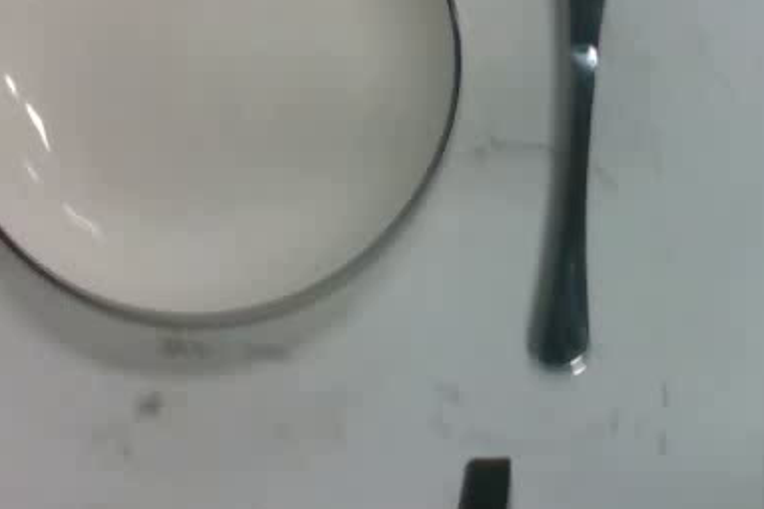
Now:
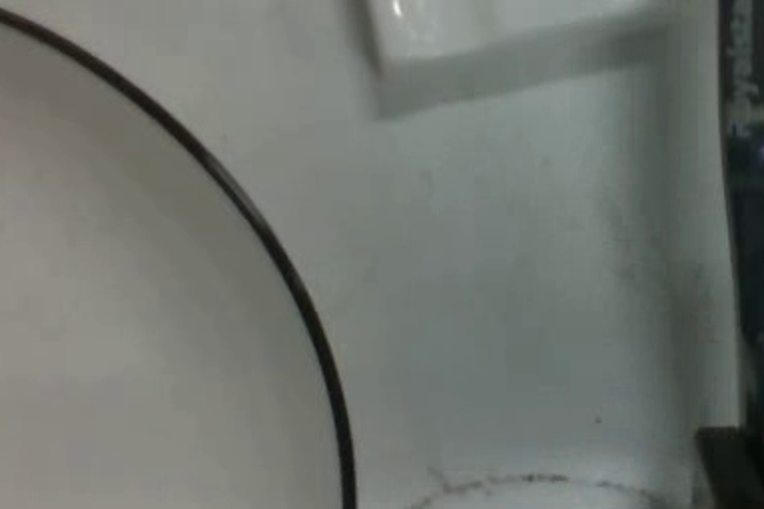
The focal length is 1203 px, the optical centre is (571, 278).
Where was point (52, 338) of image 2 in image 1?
[319, 23]
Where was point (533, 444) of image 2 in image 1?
[544, 128]
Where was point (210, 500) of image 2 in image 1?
[378, 117]
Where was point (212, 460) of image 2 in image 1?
[384, 98]
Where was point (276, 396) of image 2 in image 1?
[422, 72]
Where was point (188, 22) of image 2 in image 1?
out of view
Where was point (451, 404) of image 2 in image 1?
[507, 99]
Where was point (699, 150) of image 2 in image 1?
out of view
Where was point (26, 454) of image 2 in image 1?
[294, 76]
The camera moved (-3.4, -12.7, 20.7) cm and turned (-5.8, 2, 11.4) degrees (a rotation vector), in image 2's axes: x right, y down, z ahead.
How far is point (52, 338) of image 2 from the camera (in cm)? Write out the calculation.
Same point in image 1: (319, 23)
Lens distortion: small
With the camera's turn undone = (319, 23) rotated by (5.8, -2, -11.4) degrees = (209, -48)
Disparity in y = -48 - 338 = -386 px
Pixels from centre = -48 - 278 = -326 px
Depth = (focal length × move down - pixels from centre × move ahead) / disparity = (1203 × (-12.7) - (-326) × 20.7) / (-386) = (-15278.1 - (-6748.2)) / (-386) = -8529.9 / (-386) = 22.1 cm
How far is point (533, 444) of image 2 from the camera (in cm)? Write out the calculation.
Same point in image 1: (544, 128)
Lens distortion: small
With the camera's turn undone = (544, 128) rotated by (5.8, -2, -11.4) degrees = (459, 15)
Disparity in y = 15 - 444 = -429 px
Pixels from centre = 15 - 278 = -263 px
Depth = (focal length × move down - pixels from centre × move ahead) / disparity = (1203 × (-12.7) - (-263) × 20.7) / (-429) = (-15278.1 - (-5444.1)) / (-429) = -9834 / (-429) = 22.9 cm
